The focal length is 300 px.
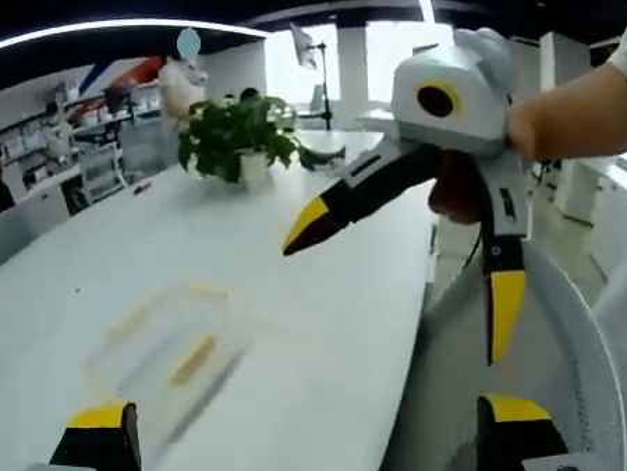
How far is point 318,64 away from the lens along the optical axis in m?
2.225

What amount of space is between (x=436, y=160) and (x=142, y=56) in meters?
6.424

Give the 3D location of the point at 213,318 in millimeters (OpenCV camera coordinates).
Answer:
(-139, 114, 385)

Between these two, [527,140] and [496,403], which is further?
[527,140]

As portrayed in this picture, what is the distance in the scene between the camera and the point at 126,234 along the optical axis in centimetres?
66.5

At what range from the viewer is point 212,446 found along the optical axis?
21.8 cm

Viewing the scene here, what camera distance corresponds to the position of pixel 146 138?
2396mm

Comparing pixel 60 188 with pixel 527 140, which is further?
pixel 60 188

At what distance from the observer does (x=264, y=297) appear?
42.6cm

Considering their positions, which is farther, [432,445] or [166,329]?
[166,329]

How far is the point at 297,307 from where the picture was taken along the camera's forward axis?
403 millimetres

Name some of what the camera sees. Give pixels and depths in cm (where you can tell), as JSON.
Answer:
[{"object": "clear plastic container", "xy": [169, 343]}, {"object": "potted plant", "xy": [231, 141], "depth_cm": 76.4}, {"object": "white table", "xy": [315, 392], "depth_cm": 27.8}]

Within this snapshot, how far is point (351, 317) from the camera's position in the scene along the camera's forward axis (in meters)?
0.381

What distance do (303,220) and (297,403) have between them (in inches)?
7.32

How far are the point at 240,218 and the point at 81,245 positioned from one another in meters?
0.472

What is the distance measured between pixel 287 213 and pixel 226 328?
378 mm

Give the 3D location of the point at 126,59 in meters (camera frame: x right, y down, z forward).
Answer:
(-3.495, -3.498, 4.059)

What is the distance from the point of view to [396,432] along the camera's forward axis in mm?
239
